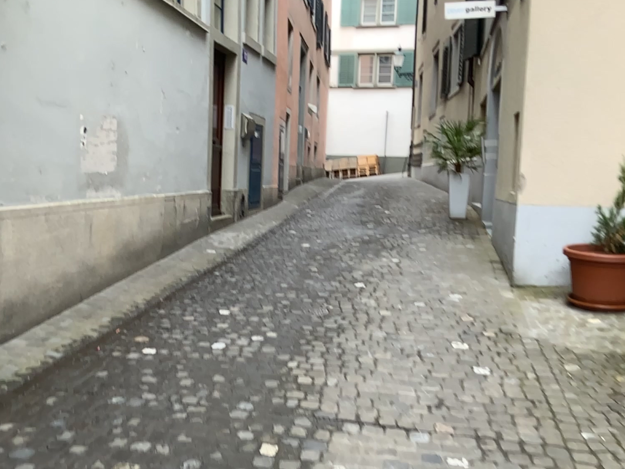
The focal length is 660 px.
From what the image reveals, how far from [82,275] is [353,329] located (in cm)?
204

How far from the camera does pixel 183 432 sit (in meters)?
2.99

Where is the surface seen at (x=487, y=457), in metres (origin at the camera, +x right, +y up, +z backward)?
(0.75, -0.95, -2.89)

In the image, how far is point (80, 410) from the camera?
3.14 meters

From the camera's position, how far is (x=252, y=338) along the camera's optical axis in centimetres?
427

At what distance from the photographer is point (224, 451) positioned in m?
2.84

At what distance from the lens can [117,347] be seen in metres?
4.00

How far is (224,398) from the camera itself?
3.38m

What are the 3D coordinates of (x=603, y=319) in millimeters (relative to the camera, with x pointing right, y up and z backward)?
(2108, -617, -4933)

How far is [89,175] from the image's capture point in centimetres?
486

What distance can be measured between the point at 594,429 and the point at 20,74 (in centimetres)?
372

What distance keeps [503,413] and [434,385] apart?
1.40ft

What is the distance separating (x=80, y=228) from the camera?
478 centimetres

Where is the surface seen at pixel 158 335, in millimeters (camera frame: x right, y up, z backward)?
(-996, -651, -4255)

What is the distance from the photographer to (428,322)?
469 cm
